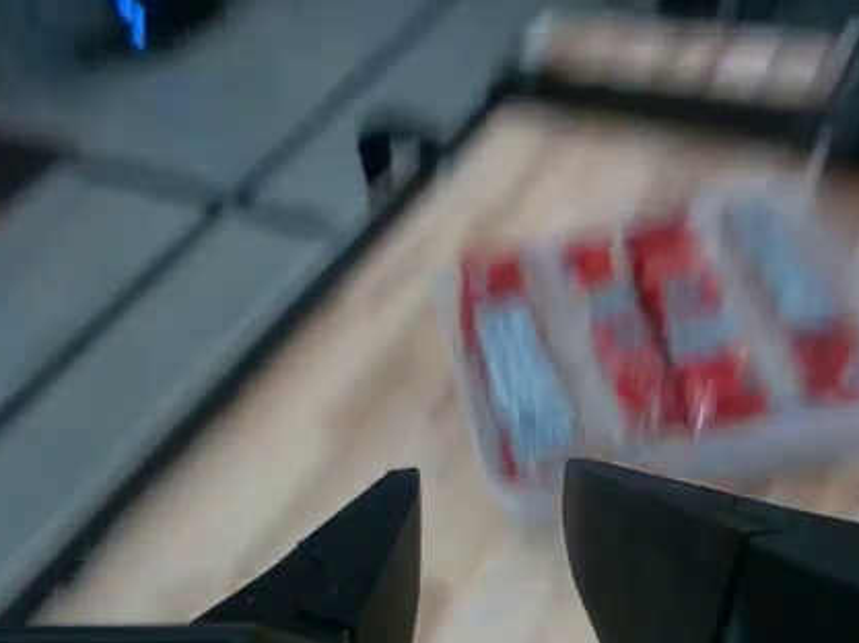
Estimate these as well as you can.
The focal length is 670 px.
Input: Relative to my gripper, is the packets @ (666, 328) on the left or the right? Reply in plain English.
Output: Relative to the end effector, the packets @ (666, 328) falls on the right.
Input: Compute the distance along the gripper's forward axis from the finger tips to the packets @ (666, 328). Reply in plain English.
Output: To be level with the packets @ (666, 328), the gripper must still advance 28.9 centimetres.
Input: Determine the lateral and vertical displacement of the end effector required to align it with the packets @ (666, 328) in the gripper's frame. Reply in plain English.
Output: The in-plane displacement from the gripper axis to the packets @ (666, 328) amounts to 13.2 centimetres to the right and 5.3 centimetres down.
